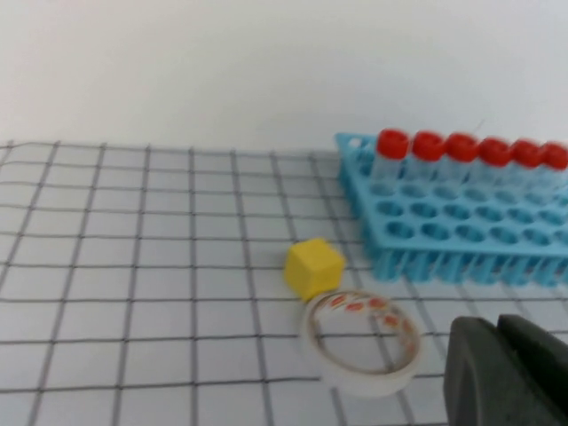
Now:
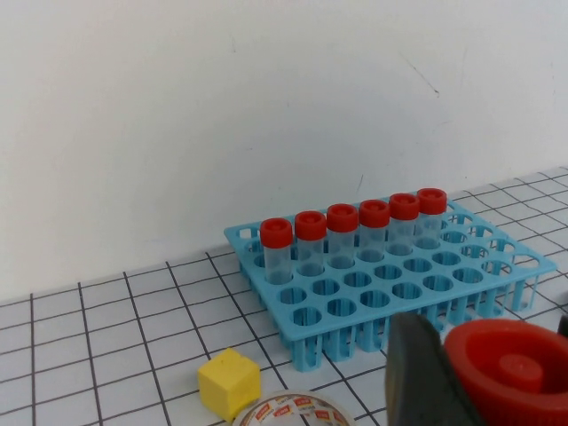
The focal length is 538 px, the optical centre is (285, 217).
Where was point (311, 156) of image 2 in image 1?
[439, 84]
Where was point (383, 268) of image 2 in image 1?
[486, 209]
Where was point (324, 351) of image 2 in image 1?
[405, 268]
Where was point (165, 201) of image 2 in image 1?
[285, 92]
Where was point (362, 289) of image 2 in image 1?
[460, 222]
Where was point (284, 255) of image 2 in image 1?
[390, 171]
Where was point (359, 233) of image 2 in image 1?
[471, 171]
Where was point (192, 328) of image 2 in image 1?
[284, 216]
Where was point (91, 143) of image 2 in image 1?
[235, 15]
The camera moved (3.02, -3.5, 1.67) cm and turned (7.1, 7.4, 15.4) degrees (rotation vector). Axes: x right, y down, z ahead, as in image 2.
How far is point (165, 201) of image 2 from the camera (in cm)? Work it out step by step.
Match in image 1: (285, 92)
Lens distortion: small
Corrected for the turn = (285, 92) rotated by (-7.1, -7.4, -15.4) degrees = (192, 173)
Parallax in y = 173 − 201 = -28 px
Pixels from centre = 173 − 217 = -44 px
Depth = (focal length × move down − pixels from centre × move ahead) ÷ parallax = (538 × (-3.5) − (-44) × 1.67) ÷ (-28) = (-1883 − (-73.48)) ÷ (-28) = -1809.52 ÷ (-28) = 64.6 cm
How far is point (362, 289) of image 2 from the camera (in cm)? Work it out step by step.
Match in image 1: (460, 222)
Lens distortion: small
Corrected for the turn = (460, 222) rotated by (-7.1, -7.4, -15.4) degrees = (391, 251)
Parallax in y = 251 − 289 = -38 px
Pixels from centre = 251 − 217 = 34 px
Depth = (focal length × move down − pixels from centre × move ahead) ÷ parallax = (538 × (-3.5) − 34 × 1.67) ÷ (-38) = (-1883 − 56.78) ÷ (-38) = -1939.78 ÷ (-38) = 51.0 cm
